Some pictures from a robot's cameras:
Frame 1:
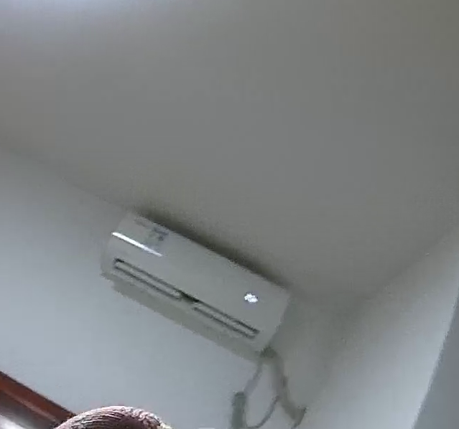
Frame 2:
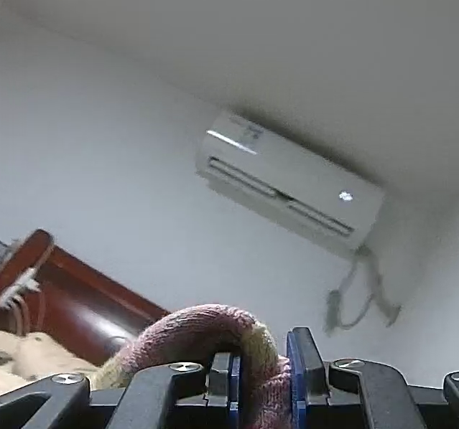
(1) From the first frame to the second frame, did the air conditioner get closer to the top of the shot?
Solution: yes
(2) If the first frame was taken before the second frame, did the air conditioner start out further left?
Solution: yes
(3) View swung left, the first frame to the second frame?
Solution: yes
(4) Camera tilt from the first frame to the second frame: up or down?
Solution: down
